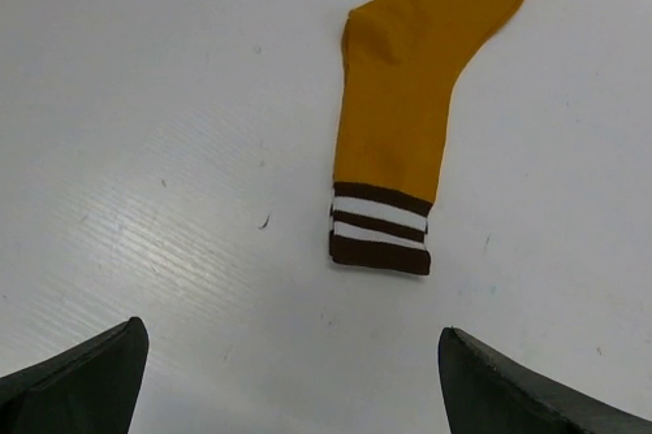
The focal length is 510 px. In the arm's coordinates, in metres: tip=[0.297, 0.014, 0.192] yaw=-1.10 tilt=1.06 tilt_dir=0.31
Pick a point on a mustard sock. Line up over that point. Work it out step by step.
Mustard sock: pixel (410, 39)
Spot straight below the gripper: (222, 346)
Gap right in the picture ≈ 0.124 m
Gap up in the picture ≈ 0.224 m
Picture right, in the arm's axes = (cos(yaw), sin(yaw)) = (cos(-1.10), sin(-1.10)) = (0.454, -0.891)
Picture up, in the arm's axes = (-sin(yaw), cos(yaw)) = (0.891, 0.454)
Move = gap right × picture right + gap up × picture up = 0.124 × (0.454, -0.891) + 0.224 × (0.891, 0.454) = (0.256, -0.009) m
New position = tip + move = (0.297, 0.014) + (0.256, -0.009) = (0.553, 0.005) m
Length of the move = √(0.256² + (-0.009)²) = 0.256 m
Lined up to begin with (within 0.02 m)? 0.256 ≥ 0.02, so no
